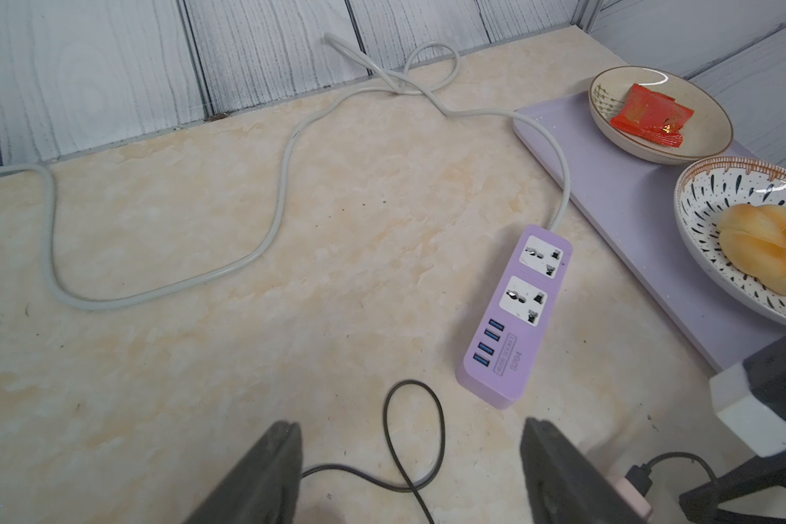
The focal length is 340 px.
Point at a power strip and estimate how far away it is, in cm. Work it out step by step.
Location: (520, 313)
Edges: (482, 398), (559, 237)
Size in the image = √((559 - 482)² + (398 - 237)²) = 178 px
True size ≈ 15.3 cm
Depth = focal length · true size / size in the image = 340 · 15.3 / 178 = 29.2 cm
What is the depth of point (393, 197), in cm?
37.3
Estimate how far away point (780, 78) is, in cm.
46.1
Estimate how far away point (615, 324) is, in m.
0.31
